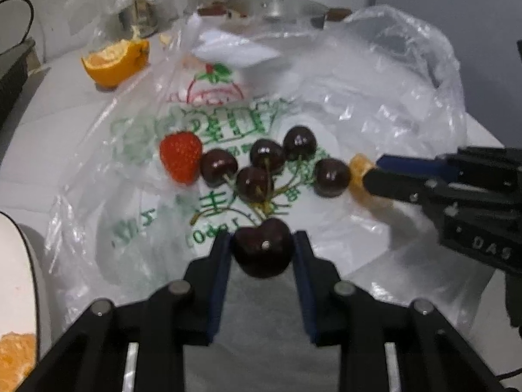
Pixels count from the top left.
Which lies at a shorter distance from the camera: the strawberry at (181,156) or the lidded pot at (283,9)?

the strawberry

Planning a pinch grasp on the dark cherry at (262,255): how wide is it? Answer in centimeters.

about 2.6 centimeters

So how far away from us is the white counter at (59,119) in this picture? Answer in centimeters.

about 25.8 centimeters

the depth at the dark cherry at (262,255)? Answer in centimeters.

about 10.7 centimeters

